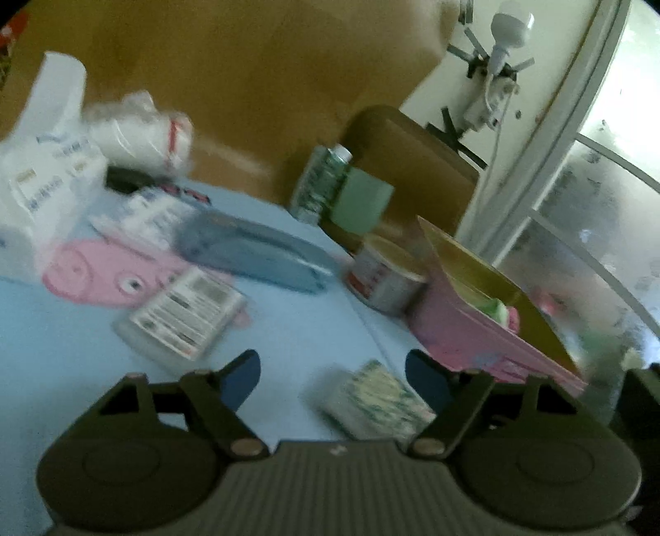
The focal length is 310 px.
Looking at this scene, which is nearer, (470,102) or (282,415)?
(282,415)

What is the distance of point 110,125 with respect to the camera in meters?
0.233

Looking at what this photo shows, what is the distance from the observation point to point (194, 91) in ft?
1.122

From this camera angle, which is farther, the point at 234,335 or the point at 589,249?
the point at 589,249

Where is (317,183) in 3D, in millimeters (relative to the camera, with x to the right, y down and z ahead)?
(-31, -150, 444)

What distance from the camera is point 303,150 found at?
0.472 m

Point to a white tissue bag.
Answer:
(45, 173)

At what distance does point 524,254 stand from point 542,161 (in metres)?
0.266

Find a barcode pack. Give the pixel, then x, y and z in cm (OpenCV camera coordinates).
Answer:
(185,313), at (-9.4, 1.9, 17.3)

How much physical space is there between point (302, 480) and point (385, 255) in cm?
28.8

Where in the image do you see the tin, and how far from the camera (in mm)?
(474, 326), 284 mm

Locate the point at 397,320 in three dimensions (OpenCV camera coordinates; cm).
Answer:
(6.4, 4.0, 32.9)

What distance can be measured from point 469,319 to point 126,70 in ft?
1.779

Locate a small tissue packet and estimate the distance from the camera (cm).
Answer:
(152, 215), 22.7 cm

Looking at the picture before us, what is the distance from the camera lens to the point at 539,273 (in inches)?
26.23

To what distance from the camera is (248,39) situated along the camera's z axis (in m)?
0.319

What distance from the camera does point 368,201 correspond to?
49.1 cm

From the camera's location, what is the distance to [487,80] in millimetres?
411

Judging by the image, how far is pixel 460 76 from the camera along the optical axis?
47.4cm

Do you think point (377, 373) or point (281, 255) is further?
point (281, 255)

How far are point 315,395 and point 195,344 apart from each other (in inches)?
3.25
